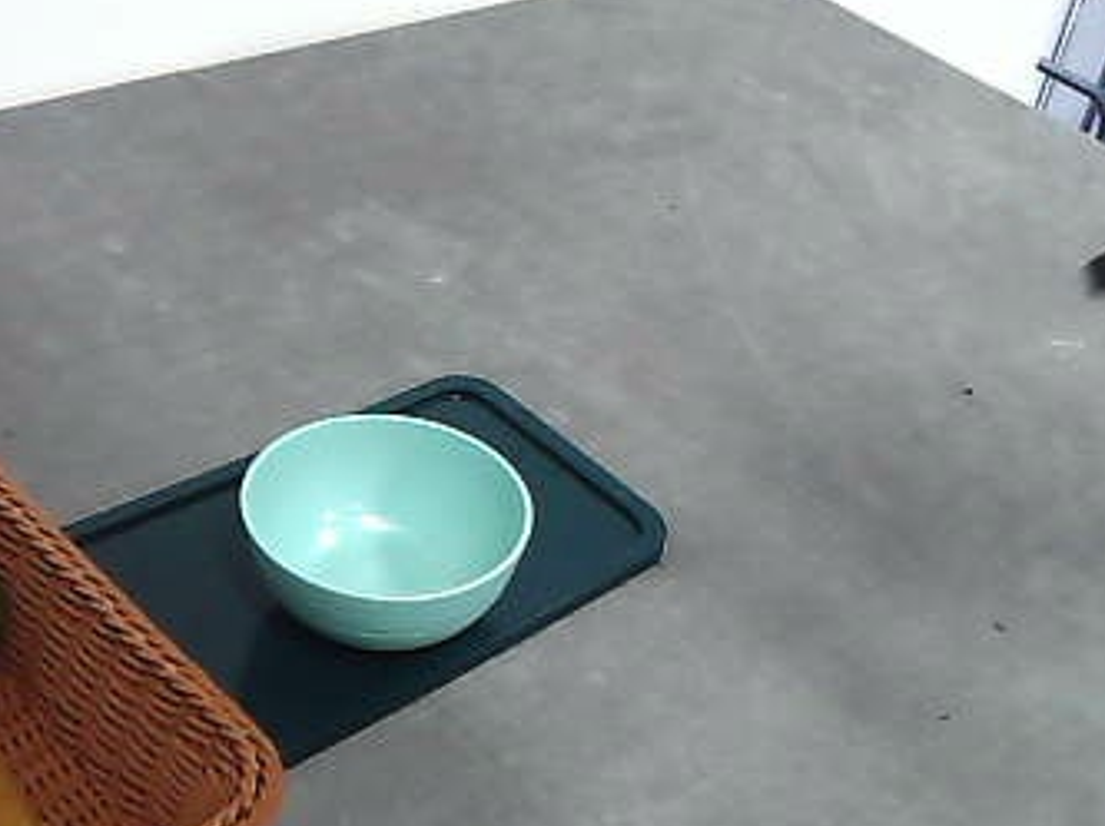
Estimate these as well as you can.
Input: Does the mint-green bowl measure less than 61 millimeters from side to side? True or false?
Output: false
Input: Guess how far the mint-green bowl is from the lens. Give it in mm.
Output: About 680 millimeters.
